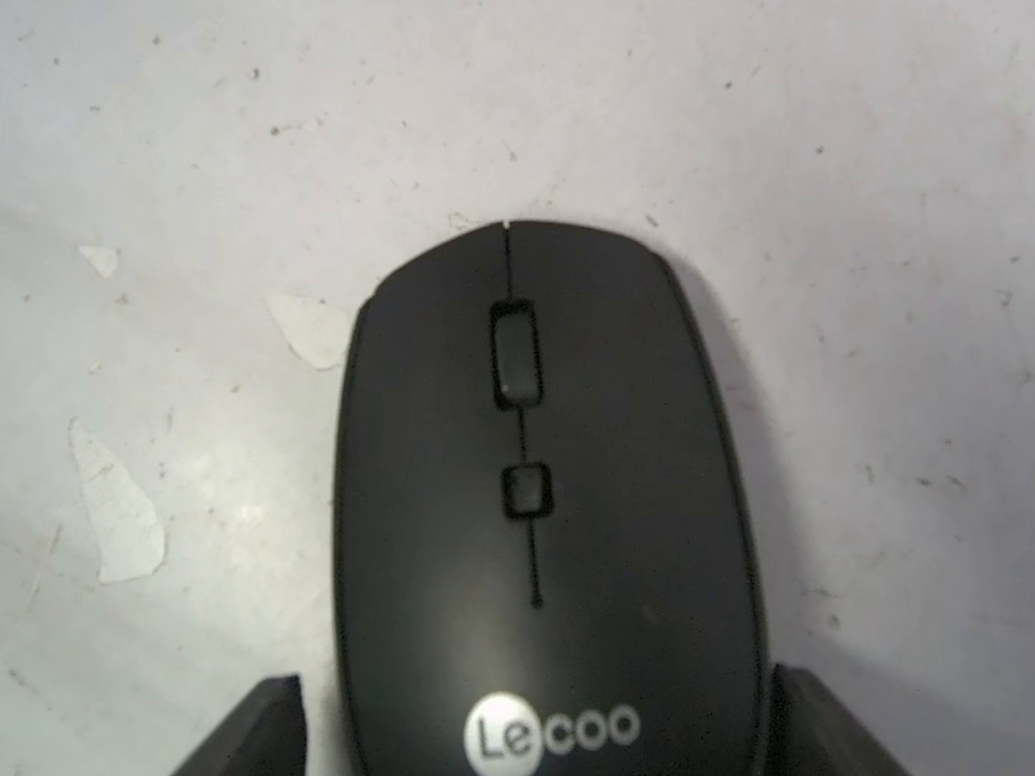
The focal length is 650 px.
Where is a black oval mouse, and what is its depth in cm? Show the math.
Location: (553, 652)
Edges: (335, 598), (753, 560)
Size in pixels = sqrt((753 - 335)**2 + (598 - 560)**2) = 420 px
True size ~ 5.5 cm
Distance = focal length * true size / size in pixels = 650 * 5.5 / 420 = 8.5 cm
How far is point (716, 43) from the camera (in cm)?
12.5
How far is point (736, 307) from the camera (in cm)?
11.5
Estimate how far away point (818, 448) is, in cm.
10.9
